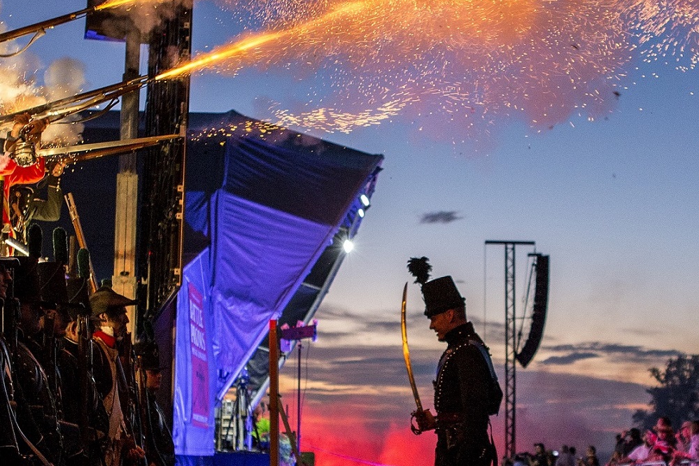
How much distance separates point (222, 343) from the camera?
24882 mm

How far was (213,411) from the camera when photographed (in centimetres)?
2344

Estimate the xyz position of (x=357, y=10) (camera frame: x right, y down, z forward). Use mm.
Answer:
(84, -2053, 10395)

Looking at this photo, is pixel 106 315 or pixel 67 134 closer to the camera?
pixel 106 315

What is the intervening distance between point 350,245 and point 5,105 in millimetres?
16560

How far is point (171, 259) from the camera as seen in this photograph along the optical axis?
12628 mm

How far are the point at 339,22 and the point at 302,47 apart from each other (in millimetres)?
470

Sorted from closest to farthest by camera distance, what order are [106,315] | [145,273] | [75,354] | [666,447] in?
1. [75,354]
2. [106,315]
3. [145,273]
4. [666,447]

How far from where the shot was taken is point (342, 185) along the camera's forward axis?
25.7m

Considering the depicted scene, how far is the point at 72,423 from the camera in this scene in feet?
23.5

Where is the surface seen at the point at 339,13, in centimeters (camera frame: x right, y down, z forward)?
(-8, -205, 1051)

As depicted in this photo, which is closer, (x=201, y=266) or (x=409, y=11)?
(x=409, y=11)

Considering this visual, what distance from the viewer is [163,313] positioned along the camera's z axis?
14.1 metres

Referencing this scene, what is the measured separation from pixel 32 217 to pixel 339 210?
13.6 metres

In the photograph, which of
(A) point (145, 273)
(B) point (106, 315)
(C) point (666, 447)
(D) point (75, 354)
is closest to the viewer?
(D) point (75, 354)

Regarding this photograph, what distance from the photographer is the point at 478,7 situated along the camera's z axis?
953 centimetres

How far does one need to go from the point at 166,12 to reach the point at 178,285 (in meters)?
3.03

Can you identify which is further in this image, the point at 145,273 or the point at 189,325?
the point at 189,325

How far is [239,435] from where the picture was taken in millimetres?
31126

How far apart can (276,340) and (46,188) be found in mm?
3351

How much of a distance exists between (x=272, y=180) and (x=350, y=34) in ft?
48.0

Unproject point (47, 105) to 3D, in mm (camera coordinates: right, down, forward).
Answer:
(-2998, -1259, 11359)

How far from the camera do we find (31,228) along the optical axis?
9.77 metres
